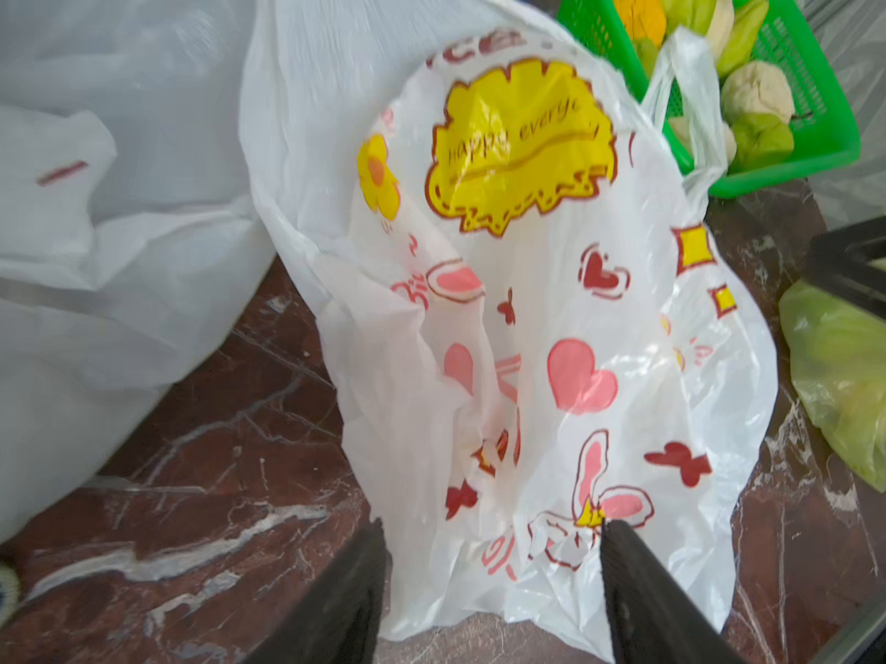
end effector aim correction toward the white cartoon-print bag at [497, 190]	right by 0.1 inches / up by 2.6 inches
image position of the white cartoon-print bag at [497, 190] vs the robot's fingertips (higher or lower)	higher
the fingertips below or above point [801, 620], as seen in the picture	above
